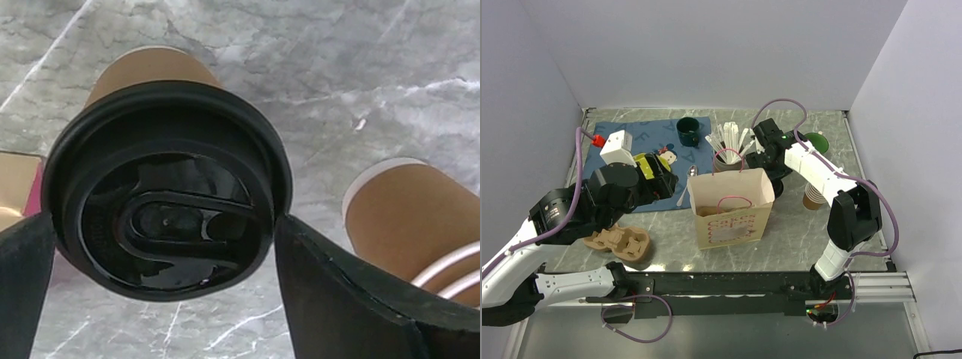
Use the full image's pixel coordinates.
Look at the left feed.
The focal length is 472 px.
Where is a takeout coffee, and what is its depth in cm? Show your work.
Pixel: (164, 188)
Edges: (45, 190), (291, 190)
Size in the image = 291 - 45 = 246 px
Physical size ≈ 7.8 cm
Distance = focal length × physical size / size in the image = 472 × 7.8 / 246 = 15.0 cm
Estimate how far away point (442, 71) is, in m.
0.25
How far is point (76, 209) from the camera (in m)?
0.14
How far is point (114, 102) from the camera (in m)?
0.14
